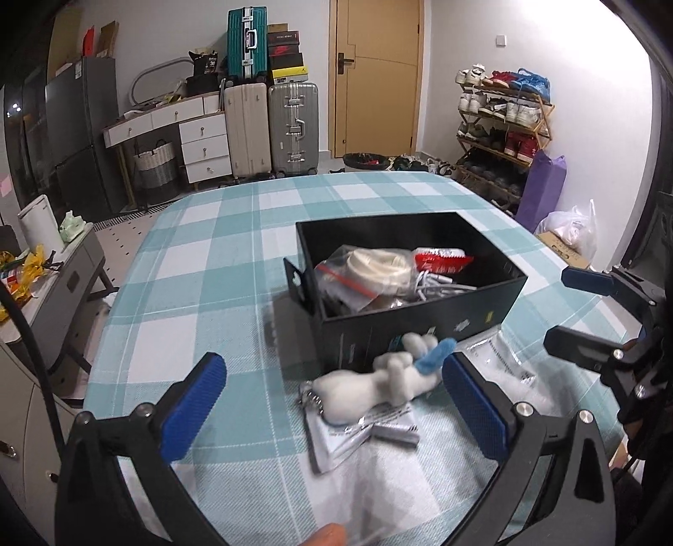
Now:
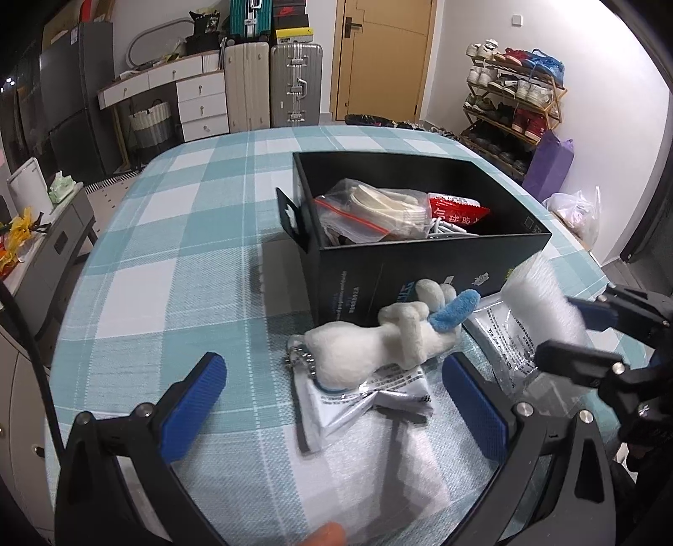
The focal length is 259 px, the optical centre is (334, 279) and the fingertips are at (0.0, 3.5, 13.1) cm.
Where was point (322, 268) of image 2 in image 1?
[324, 332]
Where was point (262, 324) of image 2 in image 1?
[278, 373]
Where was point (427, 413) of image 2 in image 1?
[416, 440]
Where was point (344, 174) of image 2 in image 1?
[341, 239]
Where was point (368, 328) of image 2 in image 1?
[364, 374]
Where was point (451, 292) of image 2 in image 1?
[432, 342]
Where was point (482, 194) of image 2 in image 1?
[466, 243]
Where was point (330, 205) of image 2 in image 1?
[330, 270]
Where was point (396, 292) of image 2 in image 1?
[386, 343]
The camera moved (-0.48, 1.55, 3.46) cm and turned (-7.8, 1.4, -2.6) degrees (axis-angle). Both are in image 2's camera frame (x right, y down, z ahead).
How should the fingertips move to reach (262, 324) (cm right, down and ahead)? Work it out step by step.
Match in image 1: (278, 373)
Lens distortion: small
Without the rotation = (278, 373) rotated by (7.8, -1.4, 2.6) degrees = (270, 333)
Shift in y = 333 − 324 = 9 px, too small to triangulate
Estimated depth ≈ 16.4 cm
Right of the camera ≈ -4.7 cm
Down from the camera ≈ 3.0 cm
Offset = (right, down, depth) − fingertips = (-4.7, 3.0, 16.4) − (0.0, 3.5, 13.1) = (-4.7, -0.5, 3.3) cm
If I closed now, would that point be between the fingertips? no
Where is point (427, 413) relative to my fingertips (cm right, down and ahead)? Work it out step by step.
Match in image 1: (416, 440)
Lens distortion: large, but it mostly cancels out here
Without the rotation = (416, 440) rotated by (7.8, -1.4, 2.6) degrees = (398, 397)
Shift in x = 398 − 427 = -29 px
Pixels from centre = 398 − 334 = 64 px
Depth = (focal length × move right − pixels from centre × move ahead) / shift = (259 × (-0.48) − 64 × 3.46) / (-29) = (-124.32 − 221.44) / (-29) = -345.76 / (-29) = 11.9 cm
Right of the camera ≈ 5.0 cm
Down from the camera ≈ 7.2 cm
Offset = (right, down, depth) − fingertips = (5.0, 7.2, 11.9) − (0.0, 3.5, 13.1) = (5.0, 3.7, -1.2) cm
If I closed now, would that point be between the fingertips? no
